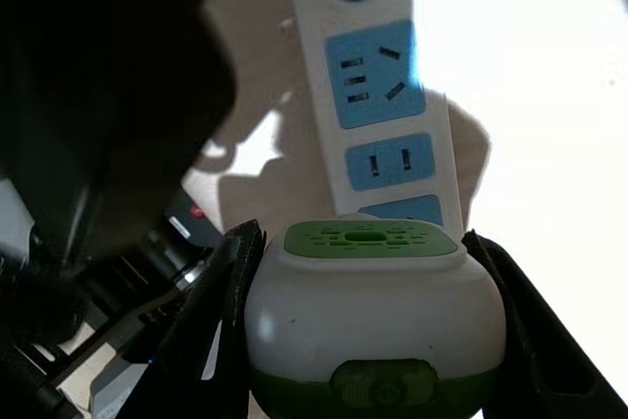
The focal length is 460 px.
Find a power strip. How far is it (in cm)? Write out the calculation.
Location: (380, 116)
Edge pixels: (319, 130), (447, 105)
Size in the image = sqrt((447 - 319)^2 + (130 - 105)^2) = 130 px
Real size ≈ 5.6 cm
Depth = focal length * real size / size in the image = 460 * 5.6 / 130 = 19.8 cm
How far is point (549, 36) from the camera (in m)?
0.188
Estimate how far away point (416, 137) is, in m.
0.202
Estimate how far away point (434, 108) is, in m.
0.198
